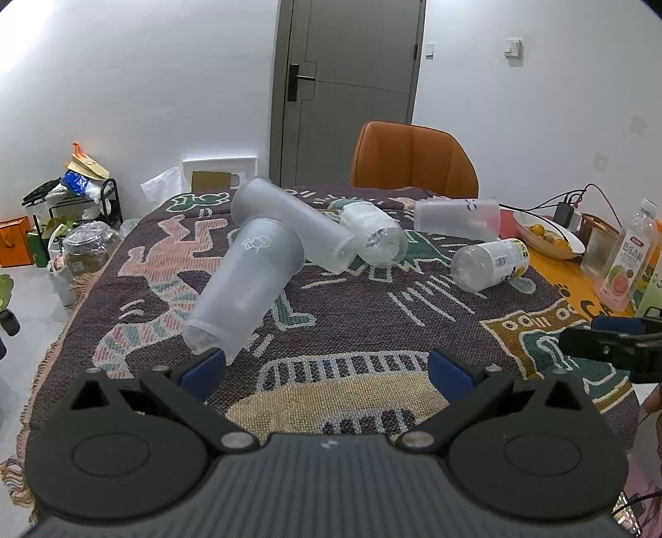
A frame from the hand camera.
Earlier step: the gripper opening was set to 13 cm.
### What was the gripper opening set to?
The gripper opening was set to 13 cm.

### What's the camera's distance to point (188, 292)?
12.9 inches

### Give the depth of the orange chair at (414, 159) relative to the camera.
36.8 inches

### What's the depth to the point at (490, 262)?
13.6 inches

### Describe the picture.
A robot gripper faces a table covered with a patterned cloth, with clear plastic cups and bottles lying on it, a chair behind it and a grey door in the background.

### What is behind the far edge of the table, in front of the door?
It is an orange-brown chair with a rounded back.

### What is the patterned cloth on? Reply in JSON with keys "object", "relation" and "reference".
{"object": "patterned cloth", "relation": "on", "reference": "table"}

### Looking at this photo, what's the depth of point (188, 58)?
48.4 inches

